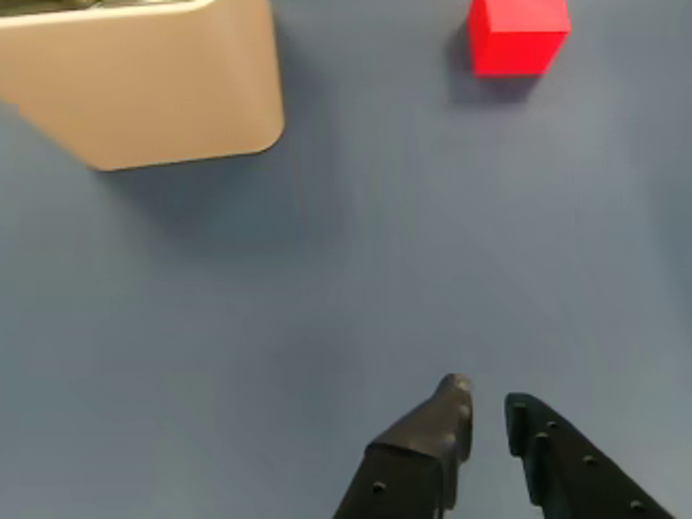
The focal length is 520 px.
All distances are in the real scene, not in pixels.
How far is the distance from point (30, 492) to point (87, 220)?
4.28 inches

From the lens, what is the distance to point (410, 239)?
0.233 m

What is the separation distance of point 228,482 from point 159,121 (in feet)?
0.473

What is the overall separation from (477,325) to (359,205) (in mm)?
75

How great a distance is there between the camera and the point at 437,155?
24.2 centimetres

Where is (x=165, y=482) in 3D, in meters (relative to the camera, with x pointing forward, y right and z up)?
(0.224, -0.069, -0.086)

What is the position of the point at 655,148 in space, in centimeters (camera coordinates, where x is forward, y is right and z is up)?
(23.8, 15.4, 5.5)

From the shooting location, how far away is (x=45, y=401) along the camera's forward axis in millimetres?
232

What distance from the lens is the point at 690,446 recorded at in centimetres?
21.7

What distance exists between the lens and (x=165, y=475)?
22.4 centimetres

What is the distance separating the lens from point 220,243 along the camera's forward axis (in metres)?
0.238

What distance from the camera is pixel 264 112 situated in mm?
221

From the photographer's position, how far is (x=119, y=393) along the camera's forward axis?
22.9cm

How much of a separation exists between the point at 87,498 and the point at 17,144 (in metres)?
0.156

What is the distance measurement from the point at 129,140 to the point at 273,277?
82mm

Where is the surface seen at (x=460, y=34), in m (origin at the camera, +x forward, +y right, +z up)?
(0.252, 0.059, 0.116)

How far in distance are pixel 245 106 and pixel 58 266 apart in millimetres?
109

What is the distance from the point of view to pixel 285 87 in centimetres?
25.2
